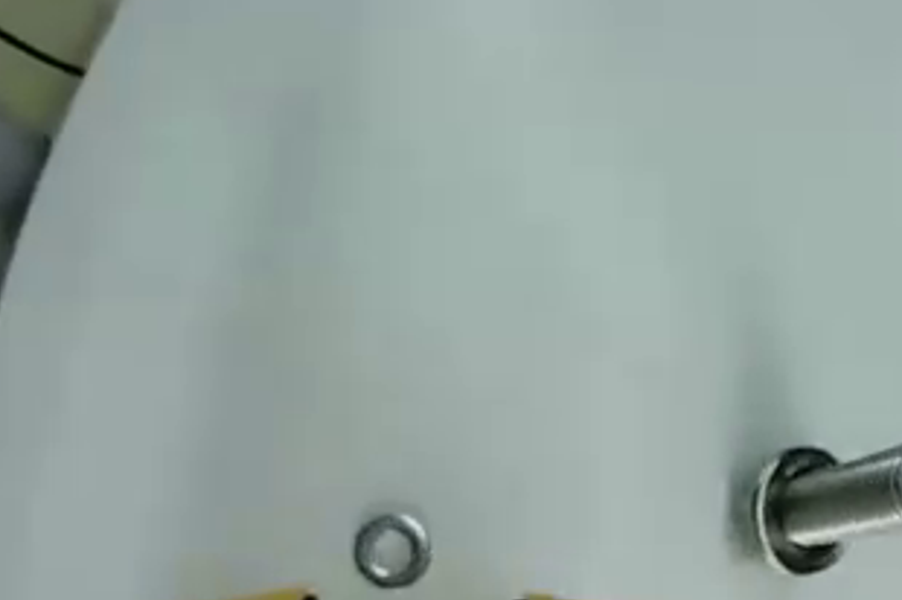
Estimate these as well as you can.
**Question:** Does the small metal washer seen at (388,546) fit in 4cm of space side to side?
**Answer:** Yes

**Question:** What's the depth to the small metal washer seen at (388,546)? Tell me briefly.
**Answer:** Roughly 14.8cm from the viewpoint.

